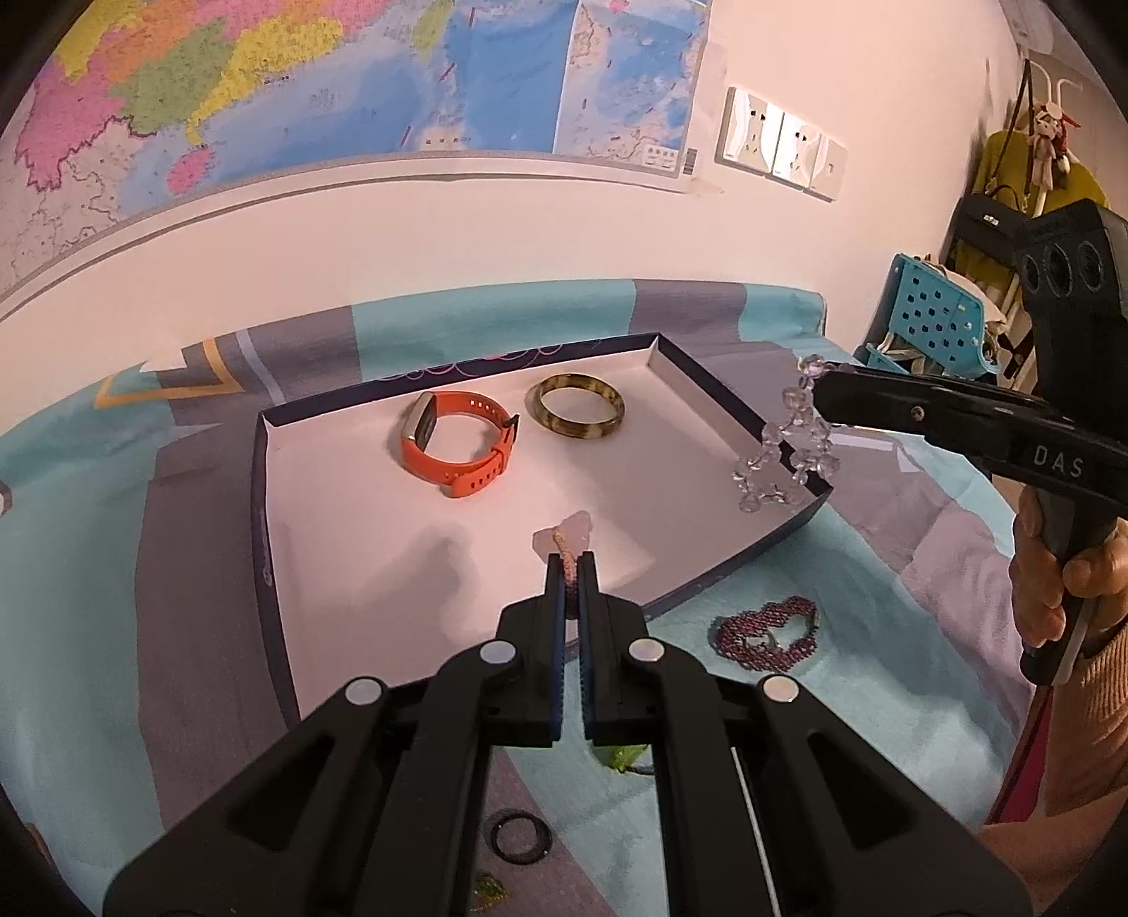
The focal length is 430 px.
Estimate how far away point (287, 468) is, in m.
0.216
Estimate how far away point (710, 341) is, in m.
0.463
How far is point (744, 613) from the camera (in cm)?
19.7
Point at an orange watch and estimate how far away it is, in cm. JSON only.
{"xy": [464, 479], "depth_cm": 21.4}
